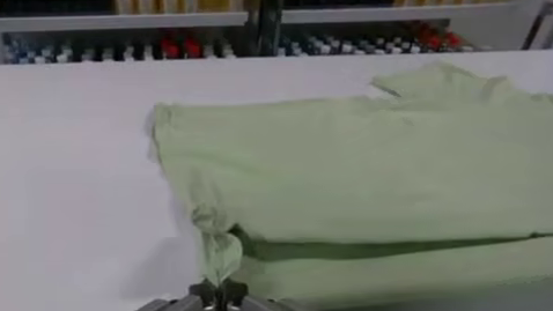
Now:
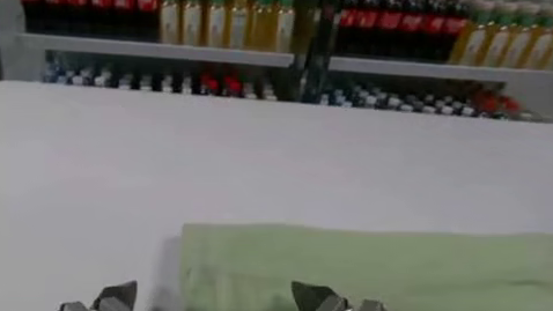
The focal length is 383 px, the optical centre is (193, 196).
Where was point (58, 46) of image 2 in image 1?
[15, 28]
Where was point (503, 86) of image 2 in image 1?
[447, 22]
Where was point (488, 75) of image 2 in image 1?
[431, 14]
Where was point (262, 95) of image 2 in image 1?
[221, 55]
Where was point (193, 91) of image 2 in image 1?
[155, 58]
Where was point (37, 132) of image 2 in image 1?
[17, 110]
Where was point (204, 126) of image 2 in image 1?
[166, 89]
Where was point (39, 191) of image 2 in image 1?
[31, 158]
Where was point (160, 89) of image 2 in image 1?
[122, 59]
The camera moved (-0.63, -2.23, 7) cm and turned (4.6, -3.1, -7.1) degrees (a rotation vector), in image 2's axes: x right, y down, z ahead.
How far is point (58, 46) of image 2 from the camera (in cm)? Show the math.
In image 1: (15, 28)
Lens distortion: small
Corrected for the turn = (15, 28) rotated by (-4.6, 3.1, 7.1) degrees = (64, 48)
Parallax in x = 64 - 58 = 6 px, too small to triangulate
Estimated depth ≈ 120.7 cm
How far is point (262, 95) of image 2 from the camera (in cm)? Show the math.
In image 1: (221, 55)
Lens distortion: small
Corrected for the turn = (221, 55) rotated by (-4.6, 3.1, 7.1) degrees = (256, 94)
Parallax in x = 256 - 262 = -6 px, too small to triangulate
Estimated depth ≈ 137.6 cm
